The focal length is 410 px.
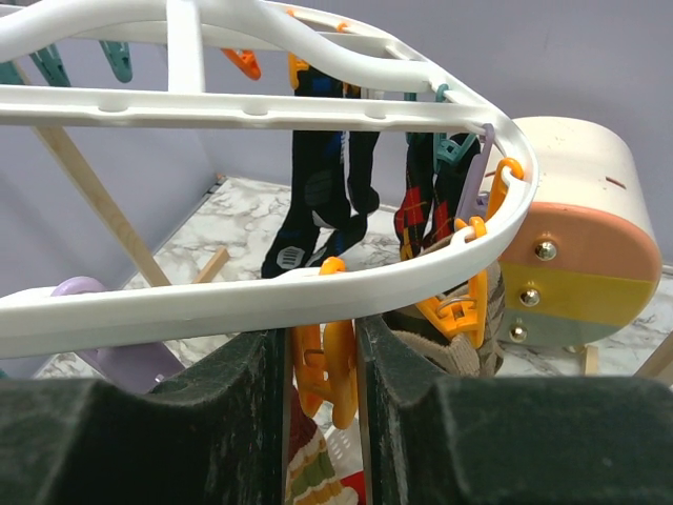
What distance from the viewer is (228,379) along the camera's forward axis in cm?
7.8

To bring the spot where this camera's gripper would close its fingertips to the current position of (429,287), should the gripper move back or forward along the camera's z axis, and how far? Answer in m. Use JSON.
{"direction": "back", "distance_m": 0.030}

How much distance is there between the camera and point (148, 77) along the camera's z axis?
0.745m

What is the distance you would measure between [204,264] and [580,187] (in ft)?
1.995

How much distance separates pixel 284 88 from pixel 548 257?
515mm

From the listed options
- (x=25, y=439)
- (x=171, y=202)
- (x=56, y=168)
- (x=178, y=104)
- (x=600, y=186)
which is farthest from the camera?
(x=171, y=202)

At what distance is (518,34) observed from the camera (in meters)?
0.470

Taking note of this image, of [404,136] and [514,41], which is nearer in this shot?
[514,41]

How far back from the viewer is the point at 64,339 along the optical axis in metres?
0.096

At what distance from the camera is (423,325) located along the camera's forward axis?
0.624 feet

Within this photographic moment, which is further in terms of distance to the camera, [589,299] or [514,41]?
[514,41]

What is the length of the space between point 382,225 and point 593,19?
428 mm

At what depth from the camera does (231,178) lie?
92.7 cm

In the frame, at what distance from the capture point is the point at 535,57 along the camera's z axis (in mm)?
480

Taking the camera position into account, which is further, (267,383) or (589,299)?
(589,299)

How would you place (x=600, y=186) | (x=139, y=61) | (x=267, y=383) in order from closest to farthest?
(x=267, y=383) → (x=600, y=186) → (x=139, y=61)

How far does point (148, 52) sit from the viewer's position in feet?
2.401

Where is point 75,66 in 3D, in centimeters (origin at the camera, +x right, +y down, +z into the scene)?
(-41.0, -29.2, 63.1)

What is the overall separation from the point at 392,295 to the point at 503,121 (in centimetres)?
15.1

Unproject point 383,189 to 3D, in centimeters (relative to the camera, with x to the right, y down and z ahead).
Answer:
(8.2, -12.3, 77.5)

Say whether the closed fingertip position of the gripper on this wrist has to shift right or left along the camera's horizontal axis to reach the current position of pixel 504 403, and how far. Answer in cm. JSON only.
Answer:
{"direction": "right", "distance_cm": 1.8}

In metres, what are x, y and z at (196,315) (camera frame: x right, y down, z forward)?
(-0.035, 0.014, 0.099)

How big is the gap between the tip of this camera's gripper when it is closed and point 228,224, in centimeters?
71.3

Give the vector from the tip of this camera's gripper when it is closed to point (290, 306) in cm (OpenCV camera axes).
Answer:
(-0.7, -0.7, -4.5)

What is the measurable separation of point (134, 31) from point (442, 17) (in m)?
0.386

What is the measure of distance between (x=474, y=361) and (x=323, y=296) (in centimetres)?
12.3

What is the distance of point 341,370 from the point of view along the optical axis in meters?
0.131
